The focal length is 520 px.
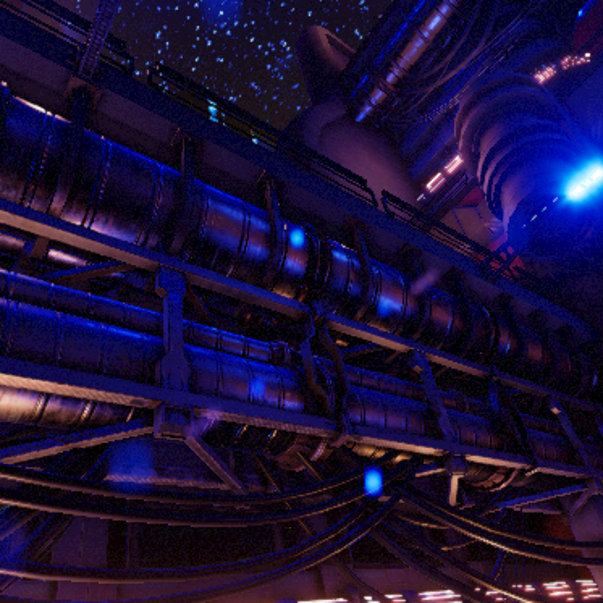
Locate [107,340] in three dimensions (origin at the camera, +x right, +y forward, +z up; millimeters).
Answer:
(-2259, 6203, -486)

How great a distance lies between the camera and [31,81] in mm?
7449

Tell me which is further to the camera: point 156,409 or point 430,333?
point 430,333

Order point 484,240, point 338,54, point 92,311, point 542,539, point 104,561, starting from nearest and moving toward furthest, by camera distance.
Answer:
point 92,311, point 104,561, point 542,539, point 484,240, point 338,54

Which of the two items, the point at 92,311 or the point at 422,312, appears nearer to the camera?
the point at 92,311

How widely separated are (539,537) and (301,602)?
4.85m

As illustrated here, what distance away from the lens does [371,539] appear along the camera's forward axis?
1260cm

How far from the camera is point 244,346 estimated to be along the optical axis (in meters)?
8.59

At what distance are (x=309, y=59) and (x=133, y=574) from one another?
4700 cm

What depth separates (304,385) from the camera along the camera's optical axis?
7620mm

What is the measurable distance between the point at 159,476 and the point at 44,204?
389cm

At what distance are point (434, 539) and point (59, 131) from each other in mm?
12856

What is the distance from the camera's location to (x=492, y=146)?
1613cm

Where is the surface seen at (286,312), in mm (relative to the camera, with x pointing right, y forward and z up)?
(-209, 8381, -217)

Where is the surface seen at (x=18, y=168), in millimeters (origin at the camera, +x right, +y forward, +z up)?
(-3351, 6535, 1544)

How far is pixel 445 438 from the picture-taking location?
8.55 m

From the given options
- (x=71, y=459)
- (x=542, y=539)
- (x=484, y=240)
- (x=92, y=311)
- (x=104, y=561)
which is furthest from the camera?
(x=484, y=240)

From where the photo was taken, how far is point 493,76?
721 inches

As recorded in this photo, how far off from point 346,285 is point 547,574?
12.2 m

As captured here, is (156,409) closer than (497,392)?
Yes

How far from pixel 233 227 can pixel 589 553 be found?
11.9 m

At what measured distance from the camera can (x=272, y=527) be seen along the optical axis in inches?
435

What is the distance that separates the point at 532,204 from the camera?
44.6ft
